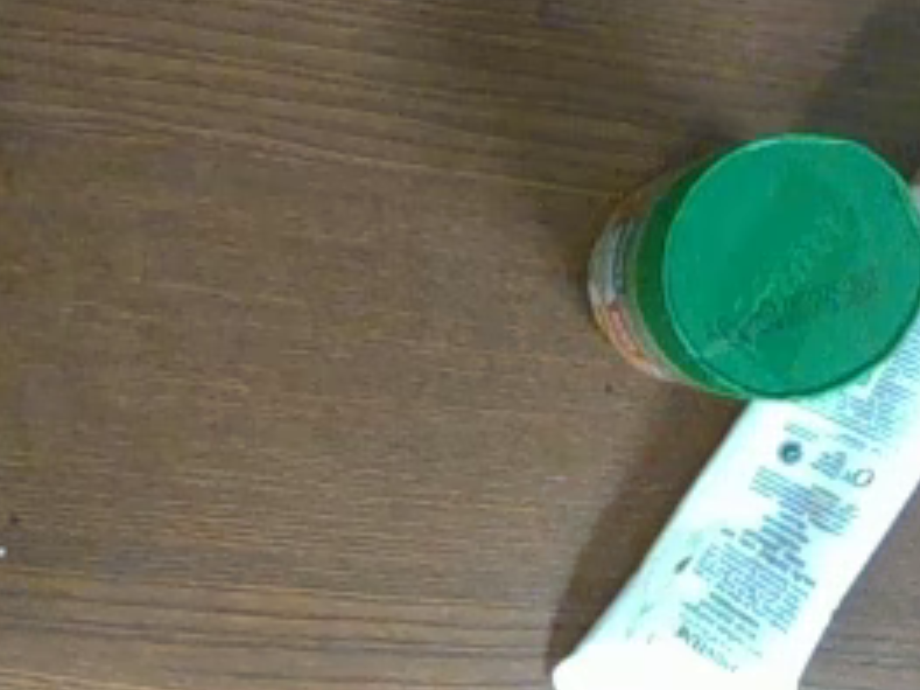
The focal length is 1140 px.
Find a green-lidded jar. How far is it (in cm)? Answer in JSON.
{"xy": [764, 253], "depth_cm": 27.6}
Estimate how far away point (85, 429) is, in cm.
36.8
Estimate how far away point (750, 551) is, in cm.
33.3
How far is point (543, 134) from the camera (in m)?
0.356
